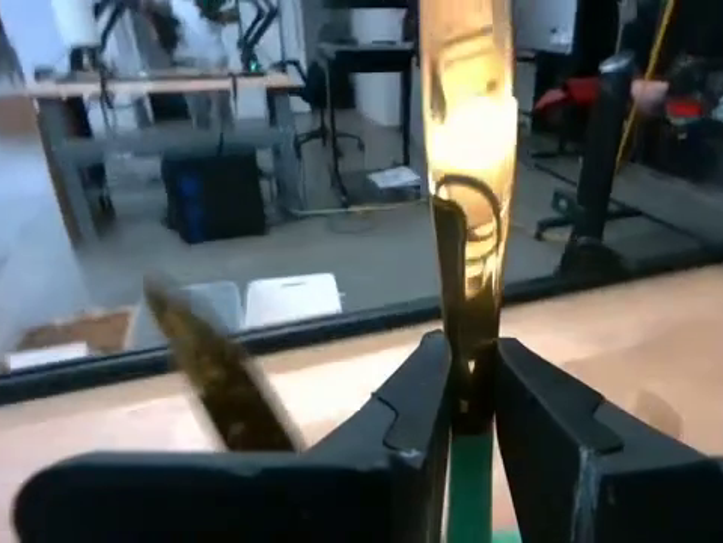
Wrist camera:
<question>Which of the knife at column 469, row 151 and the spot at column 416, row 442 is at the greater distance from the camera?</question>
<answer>knife at column 469, row 151</answer>
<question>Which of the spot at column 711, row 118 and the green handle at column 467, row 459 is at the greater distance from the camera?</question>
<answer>spot at column 711, row 118</answer>
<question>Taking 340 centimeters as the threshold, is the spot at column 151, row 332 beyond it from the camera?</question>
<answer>Nope.</answer>
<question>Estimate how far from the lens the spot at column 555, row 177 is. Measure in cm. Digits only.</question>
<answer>373.8</answer>
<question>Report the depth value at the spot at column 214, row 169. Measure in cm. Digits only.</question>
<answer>276.9</answer>
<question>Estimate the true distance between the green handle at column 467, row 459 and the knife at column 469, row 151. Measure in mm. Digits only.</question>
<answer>62</answer>
